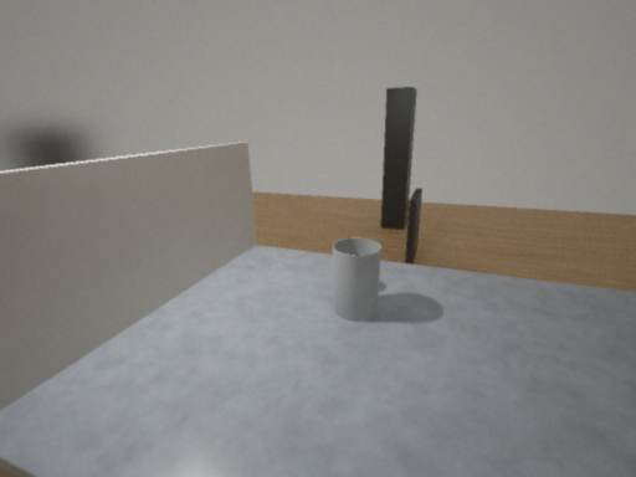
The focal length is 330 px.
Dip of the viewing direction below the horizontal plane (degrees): 20
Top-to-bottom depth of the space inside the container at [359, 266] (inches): 7.6
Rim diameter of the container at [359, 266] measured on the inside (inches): 4.9
